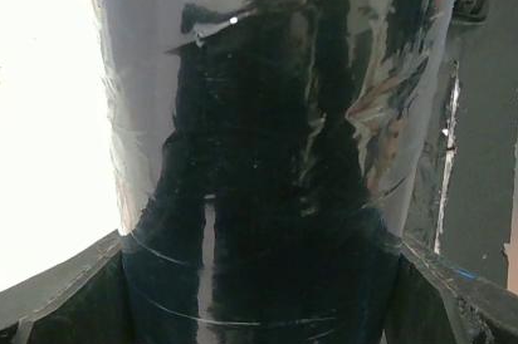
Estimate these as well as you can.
**Question:** The glossy tube: nearer than 5 centimeters to the end effector's fingertips? Return a boolean.
**Answer:** False

